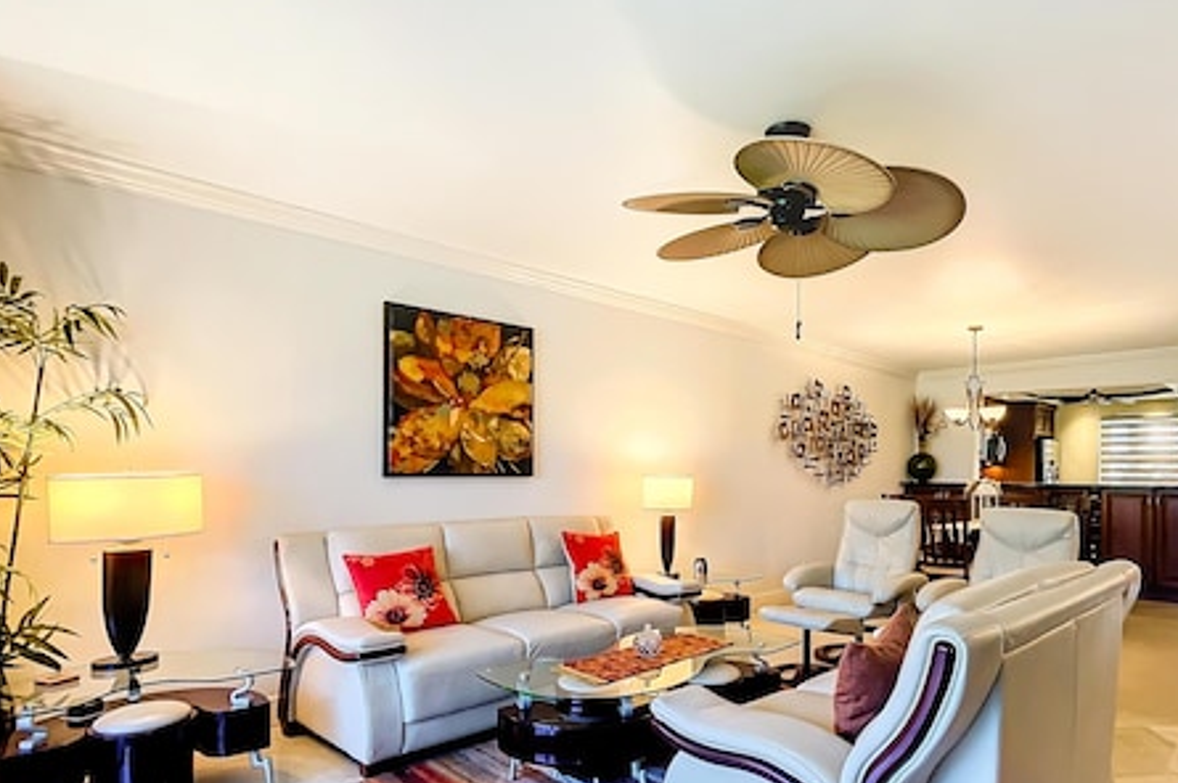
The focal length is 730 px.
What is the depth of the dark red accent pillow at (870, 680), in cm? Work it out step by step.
Edge pixels: (901, 603), (851, 741)
True span ≈ 34.8 cm
Apparent span = √((901 - 851)² + (741 - 603)²) = 147 px
Distance from the camera = focal length × true span / apparent span = 730 × 34.8 / 147 = 172.8 cm
